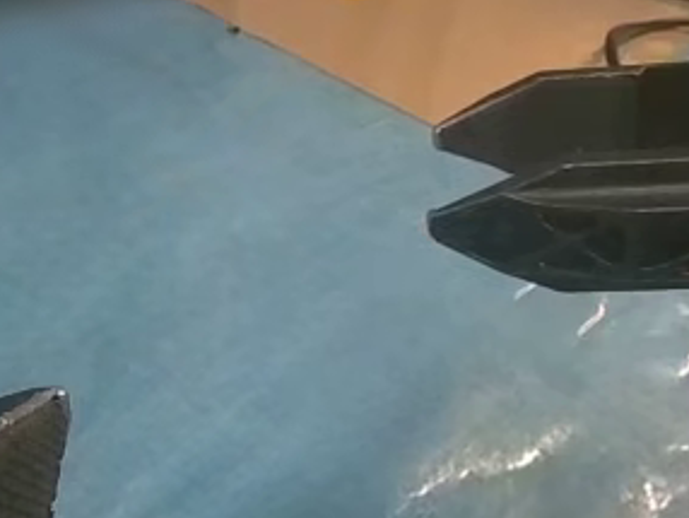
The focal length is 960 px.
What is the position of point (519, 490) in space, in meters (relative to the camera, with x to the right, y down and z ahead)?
(0.047, 0.063, 0.256)

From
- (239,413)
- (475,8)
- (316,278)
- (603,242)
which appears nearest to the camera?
(603,242)

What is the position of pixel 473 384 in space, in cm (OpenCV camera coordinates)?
(3.9, 3.9, 28.9)

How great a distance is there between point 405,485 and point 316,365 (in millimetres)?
50

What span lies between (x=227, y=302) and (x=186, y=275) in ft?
0.058

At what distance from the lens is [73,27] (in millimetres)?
453

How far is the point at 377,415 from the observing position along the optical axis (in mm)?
268

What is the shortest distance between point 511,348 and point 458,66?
23.5 cm

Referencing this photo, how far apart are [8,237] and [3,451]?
0.761 feet

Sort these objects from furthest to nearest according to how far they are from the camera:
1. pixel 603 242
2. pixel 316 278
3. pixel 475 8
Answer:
pixel 475 8 → pixel 316 278 → pixel 603 242

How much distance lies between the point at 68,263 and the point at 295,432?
9.7 cm

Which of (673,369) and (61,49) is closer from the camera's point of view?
(673,369)

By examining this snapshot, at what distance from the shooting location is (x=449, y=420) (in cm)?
27.3

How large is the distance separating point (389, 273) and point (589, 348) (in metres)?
0.071

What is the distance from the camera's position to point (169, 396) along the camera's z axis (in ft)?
0.840

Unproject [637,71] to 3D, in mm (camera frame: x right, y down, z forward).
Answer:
(70, -45, 236)

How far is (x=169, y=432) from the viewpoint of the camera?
245 millimetres

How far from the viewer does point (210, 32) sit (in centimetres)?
48.1

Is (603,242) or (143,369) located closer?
(603,242)

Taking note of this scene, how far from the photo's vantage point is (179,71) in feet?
1.430

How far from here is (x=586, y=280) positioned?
18.8cm

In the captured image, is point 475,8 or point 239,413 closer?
point 239,413

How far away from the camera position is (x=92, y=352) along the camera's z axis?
0.265 metres
